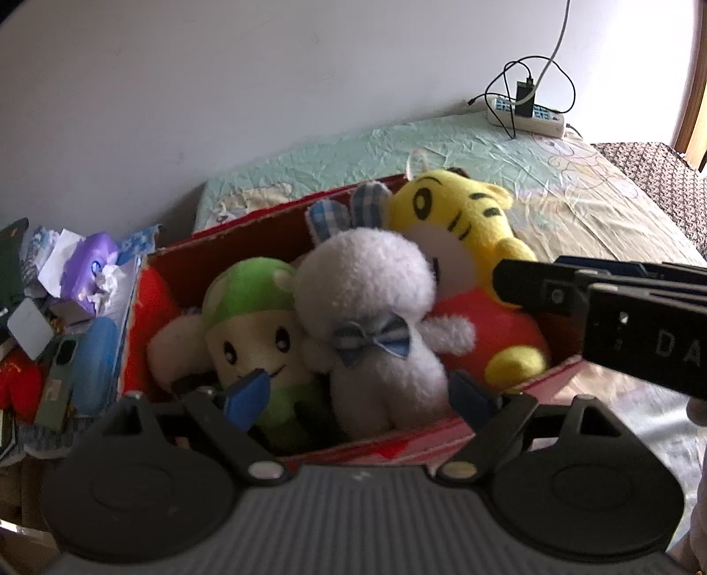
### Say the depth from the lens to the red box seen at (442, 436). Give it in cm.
15.5 centimeters or so.

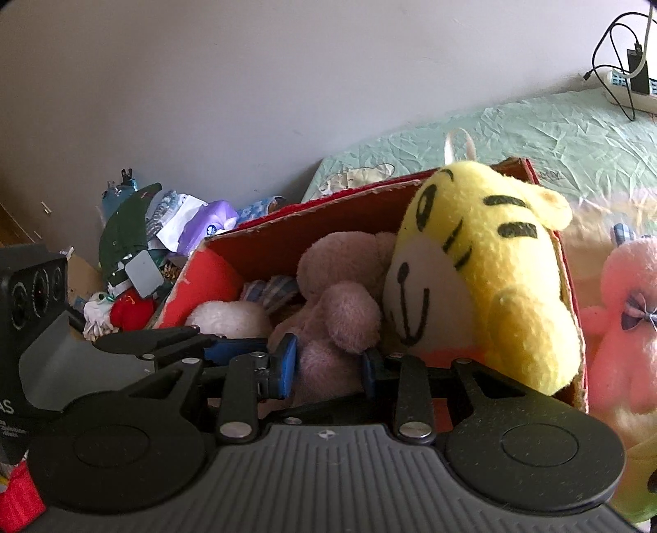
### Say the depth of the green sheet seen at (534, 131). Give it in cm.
34.4 centimeters or so.

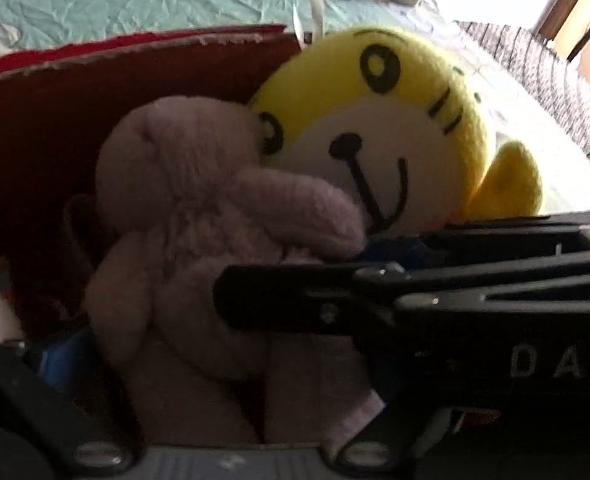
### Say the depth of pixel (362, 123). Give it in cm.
16.2 centimeters or so.

